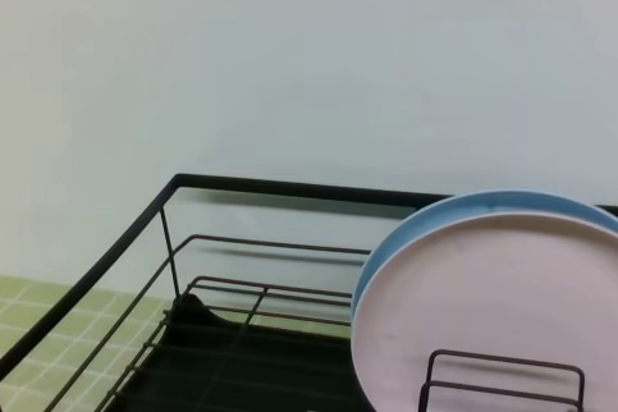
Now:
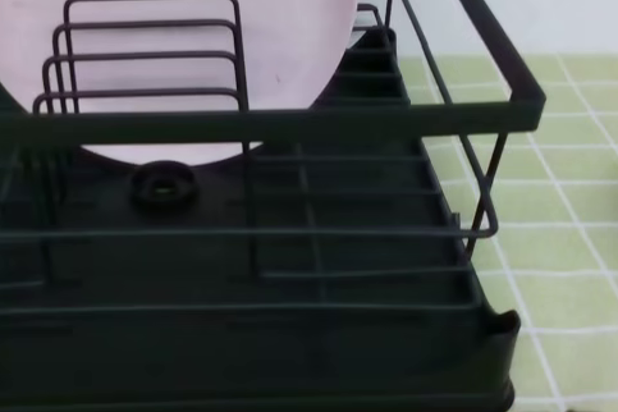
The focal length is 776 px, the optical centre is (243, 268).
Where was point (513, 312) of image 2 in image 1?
out of view
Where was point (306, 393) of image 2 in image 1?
out of view
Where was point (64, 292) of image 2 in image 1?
out of view
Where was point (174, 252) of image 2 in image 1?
out of view
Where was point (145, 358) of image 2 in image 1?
out of view
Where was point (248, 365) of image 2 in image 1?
out of view
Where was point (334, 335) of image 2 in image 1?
out of view
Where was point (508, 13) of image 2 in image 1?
out of view
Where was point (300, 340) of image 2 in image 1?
out of view
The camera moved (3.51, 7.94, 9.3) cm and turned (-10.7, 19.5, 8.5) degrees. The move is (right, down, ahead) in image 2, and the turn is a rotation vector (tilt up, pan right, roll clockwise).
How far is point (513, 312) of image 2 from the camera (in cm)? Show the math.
In image 1: out of view, so can't triangulate
Estimated depth ~ 34.4 cm
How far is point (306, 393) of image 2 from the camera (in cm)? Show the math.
In image 1: out of view, so can't triangulate
Estimated depth ~ 32.3 cm
